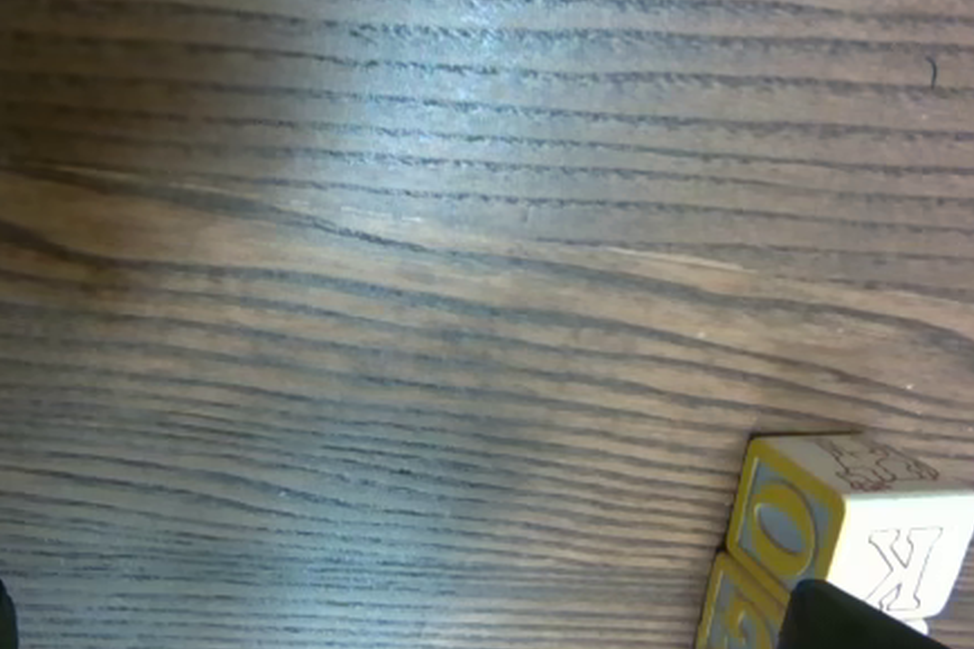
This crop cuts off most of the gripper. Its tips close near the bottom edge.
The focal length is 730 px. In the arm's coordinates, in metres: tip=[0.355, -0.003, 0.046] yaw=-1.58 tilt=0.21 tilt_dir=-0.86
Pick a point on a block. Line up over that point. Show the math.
Block: at (856, 519)
Spot straight below the gripper: (340, 446)
Gap right in the picture ≈ 0.094 m
Gap up in the picture ≈ -0.007 m
Picture right, in the arm's axes = (cos(yaw), sin(yaw)) = (cos(-1.58), sin(-1.58)) = (-0.009, -1.000)
Picture up, in the arm's axes = (-sin(yaw), cos(yaw)) = (1.000, -0.009)
Move = gap right × picture right + gap up × picture up = 0.094 × (-0.009, -1.000) + (-0.007) × (1.000, -0.009) = (-0.008, -0.094) m
New position = tip + move = (0.355, -0.003) + (-0.008, -0.094) = (0.347, -0.097) m
Length of the move = √((-0.008)² + (-0.094)²) = 0.094 m
Lined up to begin with (within 0.02 m)? 0.094 ≥ 0.02, so no
